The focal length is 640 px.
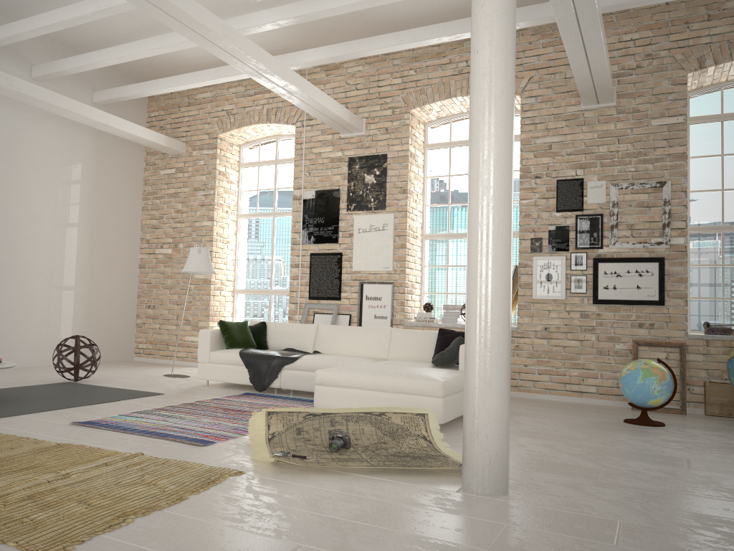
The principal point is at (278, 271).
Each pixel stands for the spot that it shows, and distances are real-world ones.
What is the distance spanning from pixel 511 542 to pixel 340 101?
7.54 meters

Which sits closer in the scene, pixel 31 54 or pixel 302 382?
pixel 302 382

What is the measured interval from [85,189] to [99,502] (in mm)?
7745

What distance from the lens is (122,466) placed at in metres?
3.59

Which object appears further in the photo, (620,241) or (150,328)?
(150,328)

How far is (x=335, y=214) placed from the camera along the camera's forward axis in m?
9.14

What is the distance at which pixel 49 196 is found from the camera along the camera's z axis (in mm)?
9368

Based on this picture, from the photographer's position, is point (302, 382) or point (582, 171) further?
point (582, 171)

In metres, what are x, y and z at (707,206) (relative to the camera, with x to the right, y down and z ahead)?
(5.03, -0.76, 7.49)

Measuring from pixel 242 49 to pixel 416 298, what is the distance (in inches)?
169

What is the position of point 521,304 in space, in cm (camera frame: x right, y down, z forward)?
(296, 39, 780)

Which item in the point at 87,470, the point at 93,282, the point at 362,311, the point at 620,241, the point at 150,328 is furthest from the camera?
the point at 150,328

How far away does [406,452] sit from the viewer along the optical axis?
428cm

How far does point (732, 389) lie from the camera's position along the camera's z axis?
668cm

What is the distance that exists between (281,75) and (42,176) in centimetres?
418

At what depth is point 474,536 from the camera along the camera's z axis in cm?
268

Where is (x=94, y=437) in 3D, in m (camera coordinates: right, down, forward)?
(-1.27, 1.13, 4.40)

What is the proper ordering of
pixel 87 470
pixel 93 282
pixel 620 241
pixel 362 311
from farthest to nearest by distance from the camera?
pixel 93 282 → pixel 362 311 → pixel 620 241 → pixel 87 470

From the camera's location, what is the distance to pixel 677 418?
6.41 metres

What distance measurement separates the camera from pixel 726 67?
7.04 metres

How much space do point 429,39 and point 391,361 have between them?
3705 millimetres

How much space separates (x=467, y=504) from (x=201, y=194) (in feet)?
26.1

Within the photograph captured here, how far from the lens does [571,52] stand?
6.12 m
